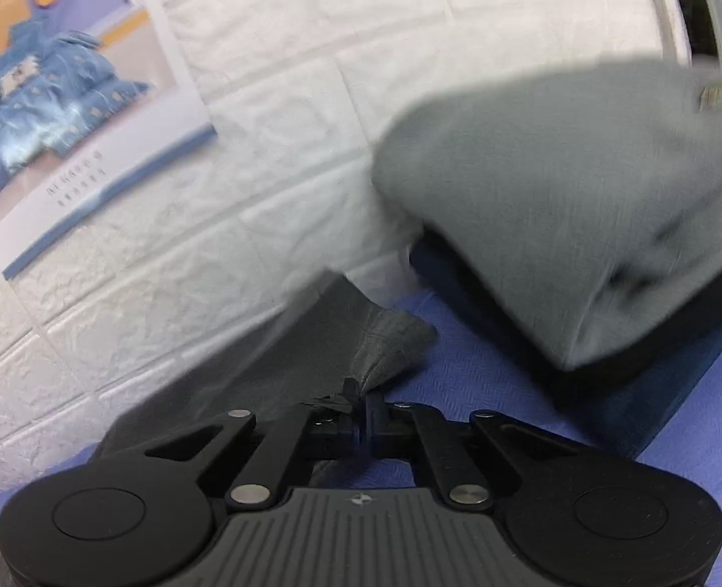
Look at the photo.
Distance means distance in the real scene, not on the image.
distance from the point at x=202, y=144 to the point at x=476, y=71?
approximately 19.8 cm
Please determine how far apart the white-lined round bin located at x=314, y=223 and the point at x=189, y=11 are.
I don't see any white-lined round bin in this image.
Can you see the poster? (Y/N)
Y
